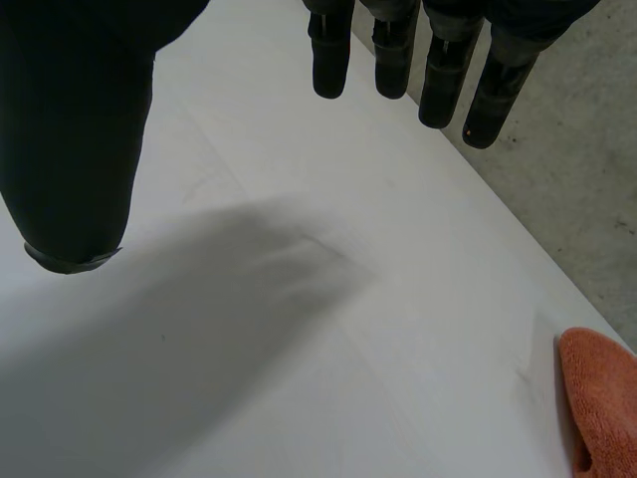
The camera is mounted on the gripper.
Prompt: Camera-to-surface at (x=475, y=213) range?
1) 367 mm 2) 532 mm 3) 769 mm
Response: 2

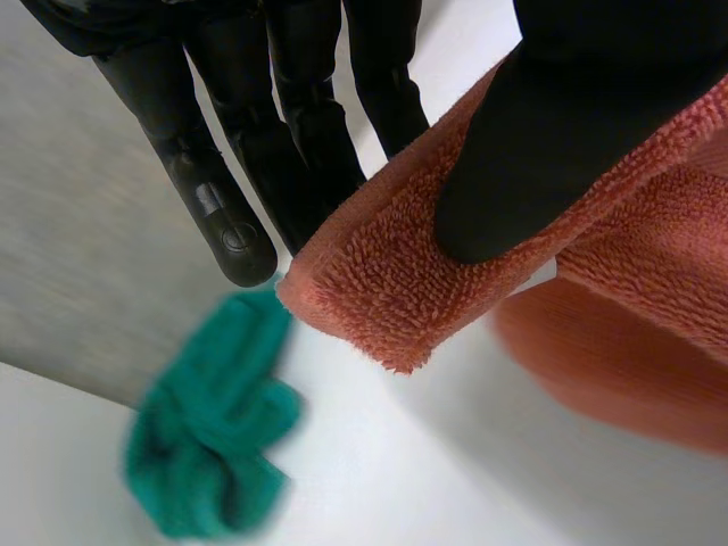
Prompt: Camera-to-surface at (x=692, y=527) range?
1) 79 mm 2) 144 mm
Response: 2

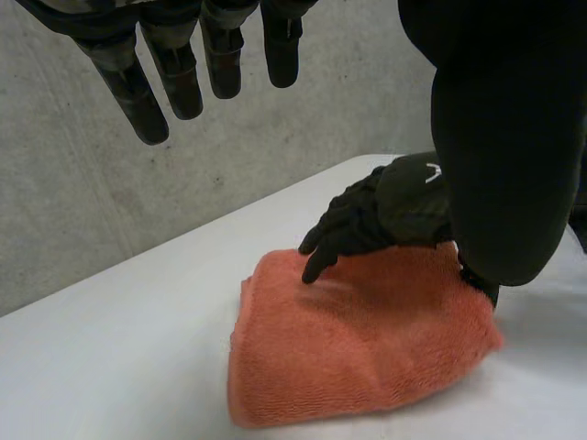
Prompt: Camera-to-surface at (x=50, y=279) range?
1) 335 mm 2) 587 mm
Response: 2

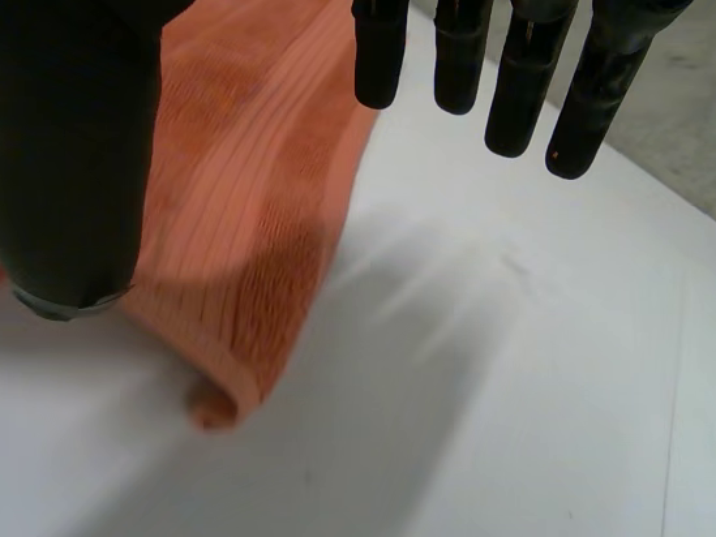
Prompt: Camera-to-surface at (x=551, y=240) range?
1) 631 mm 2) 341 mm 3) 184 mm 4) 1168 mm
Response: 2

